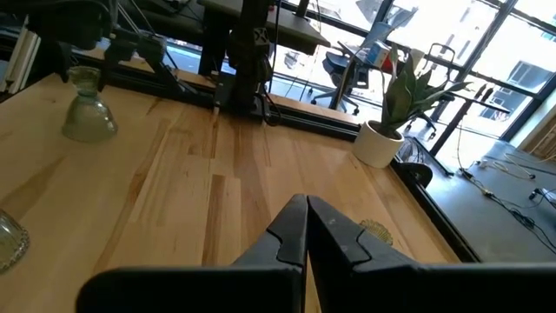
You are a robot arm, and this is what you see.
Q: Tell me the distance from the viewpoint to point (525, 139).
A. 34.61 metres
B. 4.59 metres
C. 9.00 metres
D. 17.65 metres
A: B
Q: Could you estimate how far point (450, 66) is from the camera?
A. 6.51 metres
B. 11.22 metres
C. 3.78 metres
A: C
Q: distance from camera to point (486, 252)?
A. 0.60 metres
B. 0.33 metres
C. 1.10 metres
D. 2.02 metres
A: D
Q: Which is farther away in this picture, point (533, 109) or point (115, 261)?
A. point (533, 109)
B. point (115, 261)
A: A
